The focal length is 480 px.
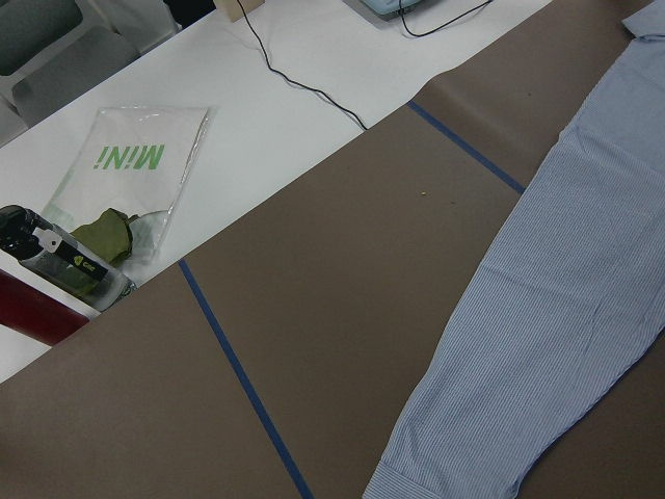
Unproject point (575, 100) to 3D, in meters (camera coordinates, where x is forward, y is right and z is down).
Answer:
(0.633, 0.318, -0.200)

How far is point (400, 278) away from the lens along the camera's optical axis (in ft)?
1.876

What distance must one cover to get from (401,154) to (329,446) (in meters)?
0.385

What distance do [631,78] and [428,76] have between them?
34.0cm

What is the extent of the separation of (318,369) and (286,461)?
0.327 feet

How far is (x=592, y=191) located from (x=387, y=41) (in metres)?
0.553

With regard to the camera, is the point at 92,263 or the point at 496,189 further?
the point at 92,263

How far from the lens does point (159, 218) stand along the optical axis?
857 millimetres

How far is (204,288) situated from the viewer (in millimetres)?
636

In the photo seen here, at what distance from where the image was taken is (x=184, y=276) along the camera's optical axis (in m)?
0.654

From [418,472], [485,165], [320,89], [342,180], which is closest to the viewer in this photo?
[418,472]

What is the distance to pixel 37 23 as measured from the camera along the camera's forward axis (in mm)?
1734

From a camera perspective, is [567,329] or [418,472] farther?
[567,329]

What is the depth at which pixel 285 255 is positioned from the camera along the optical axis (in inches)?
24.78

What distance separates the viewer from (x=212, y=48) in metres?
1.080

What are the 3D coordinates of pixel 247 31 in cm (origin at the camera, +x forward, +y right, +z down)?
(107.8, -19.0, -49.3)

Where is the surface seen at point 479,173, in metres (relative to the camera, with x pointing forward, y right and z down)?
(0.616, 0.187, -0.101)

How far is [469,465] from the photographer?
0.453 metres

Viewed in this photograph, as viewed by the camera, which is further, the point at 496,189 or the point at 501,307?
the point at 496,189

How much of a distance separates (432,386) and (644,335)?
213 mm

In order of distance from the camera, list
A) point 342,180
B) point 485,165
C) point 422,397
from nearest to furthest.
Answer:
point 422,397 < point 485,165 < point 342,180

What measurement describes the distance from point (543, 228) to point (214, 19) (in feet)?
3.072

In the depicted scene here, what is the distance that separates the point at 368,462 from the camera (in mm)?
482
